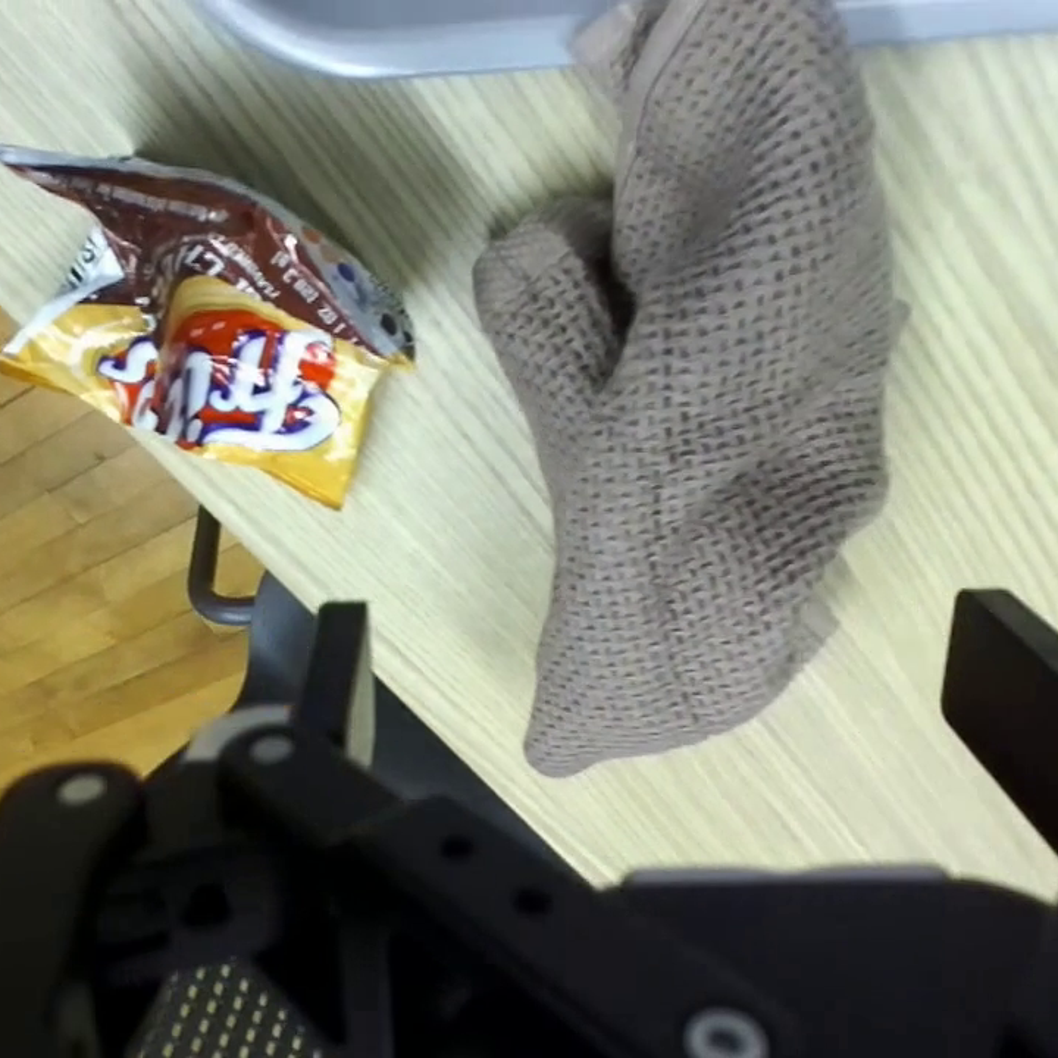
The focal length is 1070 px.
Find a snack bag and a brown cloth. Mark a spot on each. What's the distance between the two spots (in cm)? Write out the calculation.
Snack bag: at (216, 328), depth ≈ 31.1 cm
Brown cloth: at (686, 299), depth ≈ 23.3 cm
Difference in the image plane ≈ 12.0 cm
Depth difference = 31.1 - 23.3 = 7.8 cm
Total distance = √(difference in the image plane² + depth difference²) = √(12.0² + 7.8²) = 14.3 cm
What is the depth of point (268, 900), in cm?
10.6
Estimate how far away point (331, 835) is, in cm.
9.6
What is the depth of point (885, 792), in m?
0.42
